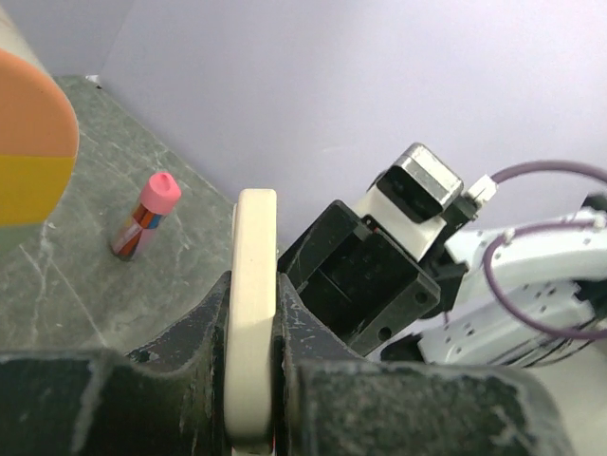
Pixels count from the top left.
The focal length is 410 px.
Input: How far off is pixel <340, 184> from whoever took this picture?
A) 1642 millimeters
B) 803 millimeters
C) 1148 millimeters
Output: B
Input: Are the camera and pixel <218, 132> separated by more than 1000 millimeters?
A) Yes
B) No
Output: B
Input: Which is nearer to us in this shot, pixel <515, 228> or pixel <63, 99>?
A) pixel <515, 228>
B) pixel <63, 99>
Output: B
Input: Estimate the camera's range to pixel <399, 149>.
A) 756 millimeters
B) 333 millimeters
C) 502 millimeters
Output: A
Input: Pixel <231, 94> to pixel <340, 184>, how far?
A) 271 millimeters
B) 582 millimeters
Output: A
